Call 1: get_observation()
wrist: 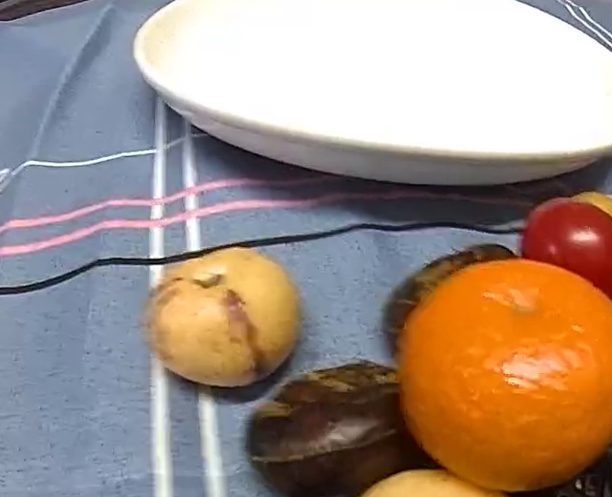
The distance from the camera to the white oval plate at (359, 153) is 18.4 cm.
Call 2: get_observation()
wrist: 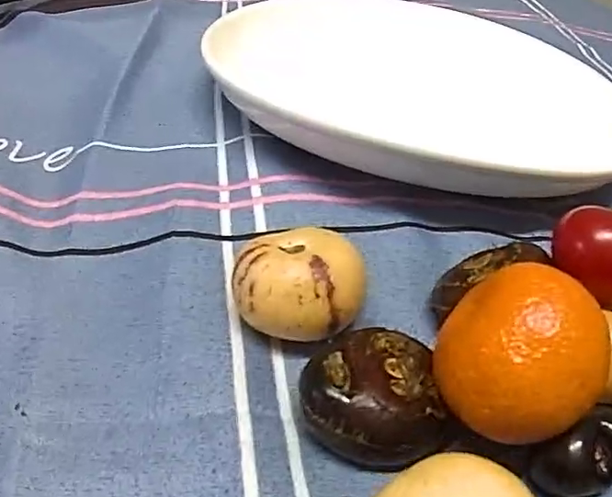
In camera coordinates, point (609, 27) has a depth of 54.3 cm.
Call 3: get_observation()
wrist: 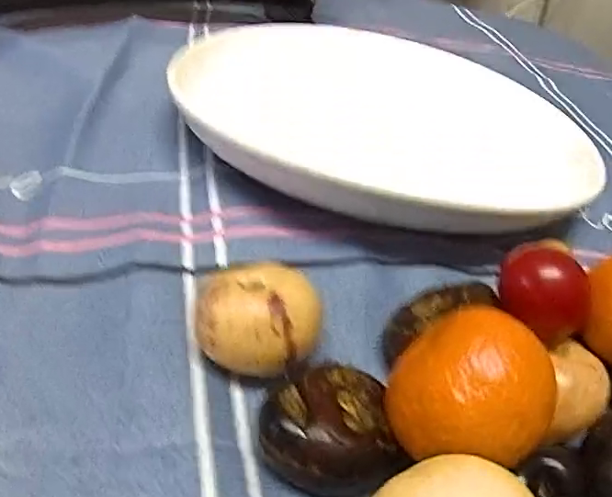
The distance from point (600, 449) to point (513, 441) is 4.7 cm.
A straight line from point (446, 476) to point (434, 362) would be 3.3 cm long.
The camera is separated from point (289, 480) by 14.7 cm.
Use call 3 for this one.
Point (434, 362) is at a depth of 13.0 cm.
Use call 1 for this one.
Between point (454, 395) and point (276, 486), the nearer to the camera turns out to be point (454, 395).
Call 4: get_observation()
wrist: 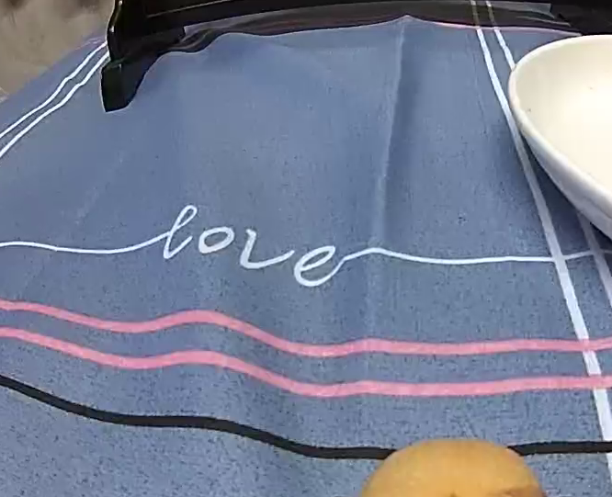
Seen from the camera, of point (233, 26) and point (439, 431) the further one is point (233, 26).
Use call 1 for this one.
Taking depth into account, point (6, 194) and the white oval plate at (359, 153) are 15.1 cm apart.
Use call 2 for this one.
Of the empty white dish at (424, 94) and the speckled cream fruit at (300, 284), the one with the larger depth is the empty white dish.
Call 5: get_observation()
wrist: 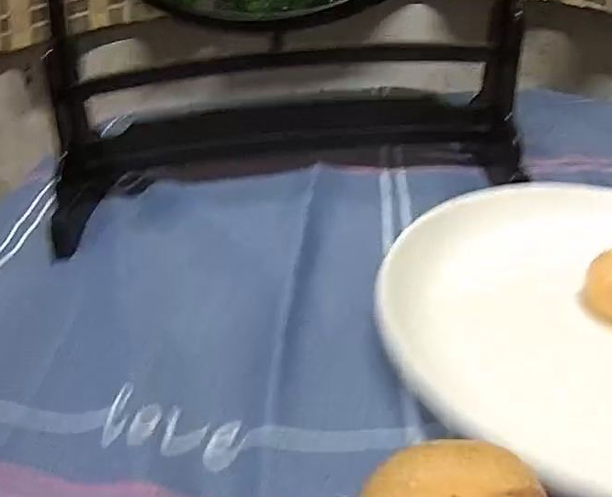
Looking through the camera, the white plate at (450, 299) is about 28.3 cm away.
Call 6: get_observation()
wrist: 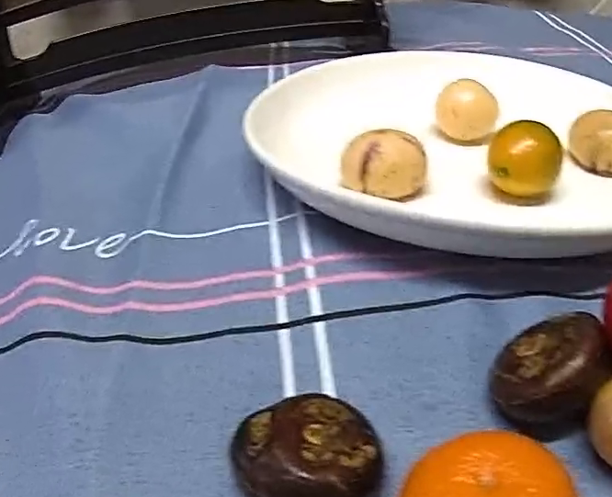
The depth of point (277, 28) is 48.3 cm.
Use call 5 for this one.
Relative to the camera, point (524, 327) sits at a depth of 26.6 cm.
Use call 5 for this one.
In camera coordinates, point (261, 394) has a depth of 24.9 cm.
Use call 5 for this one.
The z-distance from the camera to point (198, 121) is 44.5 cm.
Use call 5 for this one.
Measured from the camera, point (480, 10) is 98.4 cm away.
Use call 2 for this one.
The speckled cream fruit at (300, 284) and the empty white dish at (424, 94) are 20.8 cm apart.
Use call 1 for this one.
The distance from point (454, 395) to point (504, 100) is 22.9 cm.
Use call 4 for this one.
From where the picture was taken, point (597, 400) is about 13.0 cm away.
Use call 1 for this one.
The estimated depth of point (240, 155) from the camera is 23.4 cm.
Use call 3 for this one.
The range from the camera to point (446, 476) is 10.2 cm.
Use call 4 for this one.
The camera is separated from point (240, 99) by 30.8 cm.
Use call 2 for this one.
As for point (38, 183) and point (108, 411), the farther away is point (38, 183).
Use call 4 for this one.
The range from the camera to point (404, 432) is 13.2 cm.
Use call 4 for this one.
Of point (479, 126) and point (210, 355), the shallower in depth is point (210, 355).
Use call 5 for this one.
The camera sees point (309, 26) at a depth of 40.4 cm.
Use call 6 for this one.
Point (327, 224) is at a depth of 26.5 cm.
